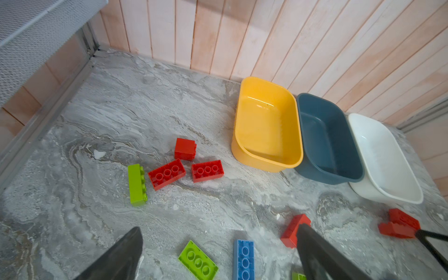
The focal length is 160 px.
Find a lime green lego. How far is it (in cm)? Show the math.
Position in the image: (137, 184)
Endpoints: (135, 164), (139, 205)
Apparent size = √((139 - 135)² + (205 - 164)²) = 41 px
Physical size ≈ 6.8 cm
Depth = focal length · physical size / apparent size = 160 · 6.8 / 41 = 26.5 cm
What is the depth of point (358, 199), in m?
0.41
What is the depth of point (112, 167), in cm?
30.2
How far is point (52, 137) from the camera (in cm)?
30.0
